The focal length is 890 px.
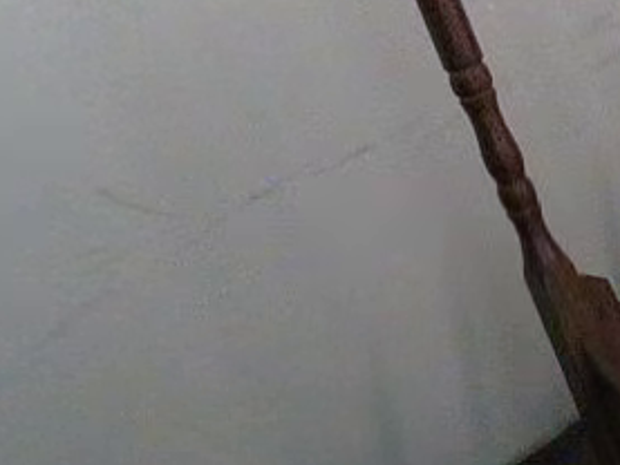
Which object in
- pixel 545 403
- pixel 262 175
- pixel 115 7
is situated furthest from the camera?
pixel 545 403

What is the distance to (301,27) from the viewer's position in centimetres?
35.2

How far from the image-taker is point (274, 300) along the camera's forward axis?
15.20 inches

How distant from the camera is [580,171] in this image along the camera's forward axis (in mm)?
398

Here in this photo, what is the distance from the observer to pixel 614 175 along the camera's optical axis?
0.403 m

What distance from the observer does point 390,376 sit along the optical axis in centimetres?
40.8

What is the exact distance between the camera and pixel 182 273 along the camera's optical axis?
0.376 meters

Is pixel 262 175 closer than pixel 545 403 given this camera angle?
Yes

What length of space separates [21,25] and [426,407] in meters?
0.238

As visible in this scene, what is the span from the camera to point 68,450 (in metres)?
0.393

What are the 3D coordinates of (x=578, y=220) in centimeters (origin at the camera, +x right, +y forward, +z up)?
(12.6, 40.5, 0.5)

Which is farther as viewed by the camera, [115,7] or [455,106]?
[455,106]

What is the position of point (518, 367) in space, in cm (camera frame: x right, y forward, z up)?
(9.9, 42.0, -6.4)

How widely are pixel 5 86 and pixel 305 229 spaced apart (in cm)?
12.8

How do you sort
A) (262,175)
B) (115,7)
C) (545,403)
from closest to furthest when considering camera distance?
(115,7), (262,175), (545,403)

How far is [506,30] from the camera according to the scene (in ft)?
1.211

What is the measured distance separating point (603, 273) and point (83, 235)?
234 mm

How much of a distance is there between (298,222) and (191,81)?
2.90 inches

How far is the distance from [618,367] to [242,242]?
0.183 meters

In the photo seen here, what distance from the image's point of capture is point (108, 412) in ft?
1.282

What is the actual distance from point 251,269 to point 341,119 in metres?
0.073

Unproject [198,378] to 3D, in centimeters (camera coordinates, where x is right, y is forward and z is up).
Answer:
(-4.5, 39.2, -6.0)
